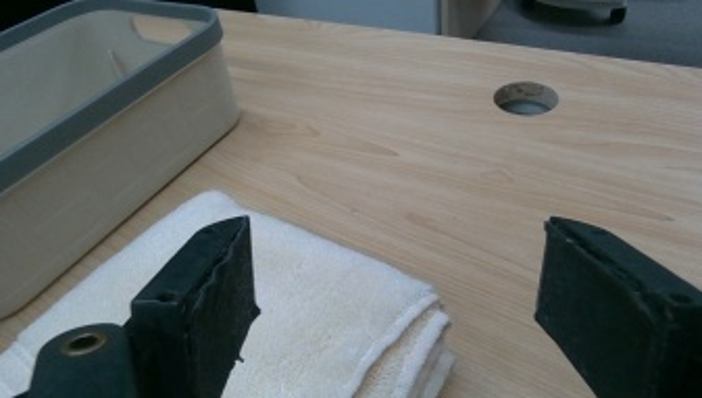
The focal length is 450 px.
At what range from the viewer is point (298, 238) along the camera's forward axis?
0.700ft

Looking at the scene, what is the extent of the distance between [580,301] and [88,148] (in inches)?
11.26

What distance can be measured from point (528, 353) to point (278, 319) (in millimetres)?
118

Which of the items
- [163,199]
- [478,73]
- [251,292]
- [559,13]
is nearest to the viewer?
[251,292]

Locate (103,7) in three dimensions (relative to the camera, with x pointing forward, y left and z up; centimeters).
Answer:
(42.0, 22.6, 17.5)

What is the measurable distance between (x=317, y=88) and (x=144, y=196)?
18.1cm

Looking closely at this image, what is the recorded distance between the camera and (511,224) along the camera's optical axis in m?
0.269

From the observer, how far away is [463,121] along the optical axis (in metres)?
0.351

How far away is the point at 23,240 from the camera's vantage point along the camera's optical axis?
262 millimetres

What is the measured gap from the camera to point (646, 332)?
6.6cm

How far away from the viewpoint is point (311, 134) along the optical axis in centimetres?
36.9

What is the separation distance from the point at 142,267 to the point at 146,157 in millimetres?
133

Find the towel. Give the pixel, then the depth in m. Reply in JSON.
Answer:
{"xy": [323, 342], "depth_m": 0.179}

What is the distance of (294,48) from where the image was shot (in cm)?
49.0

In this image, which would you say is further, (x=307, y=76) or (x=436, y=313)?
(x=307, y=76)

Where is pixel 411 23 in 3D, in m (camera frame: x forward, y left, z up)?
(1.474, -0.195, 0.562)

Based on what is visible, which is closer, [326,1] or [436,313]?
[436,313]

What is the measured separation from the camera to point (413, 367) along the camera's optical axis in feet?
0.548
